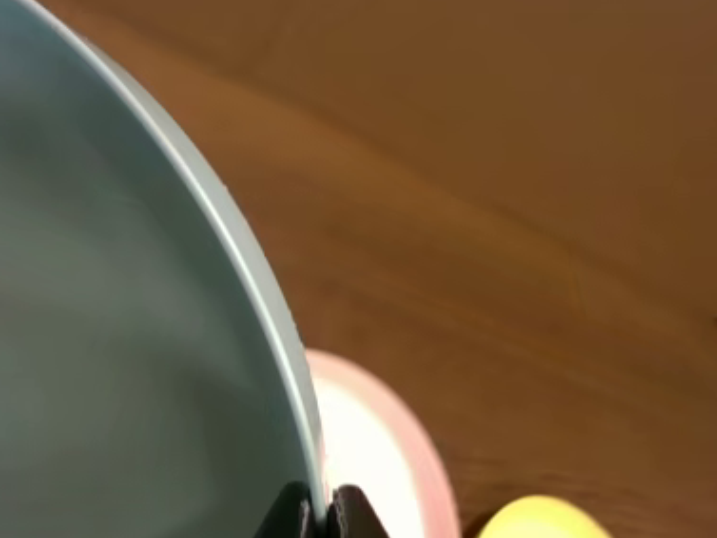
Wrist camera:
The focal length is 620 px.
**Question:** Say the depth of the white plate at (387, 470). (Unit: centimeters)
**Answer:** Roughly 33.5 centimeters.

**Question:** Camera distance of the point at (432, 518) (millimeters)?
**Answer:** The point at (432, 518) sits about 332 millimeters away.

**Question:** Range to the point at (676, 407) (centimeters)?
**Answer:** Depth: 60.5 centimeters.

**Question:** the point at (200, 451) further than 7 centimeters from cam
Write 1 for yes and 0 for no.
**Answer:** 1

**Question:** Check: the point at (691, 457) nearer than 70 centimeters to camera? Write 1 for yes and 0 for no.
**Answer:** 1

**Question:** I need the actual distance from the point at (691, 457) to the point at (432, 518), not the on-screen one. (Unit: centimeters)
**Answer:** About 36.2 centimeters apart.

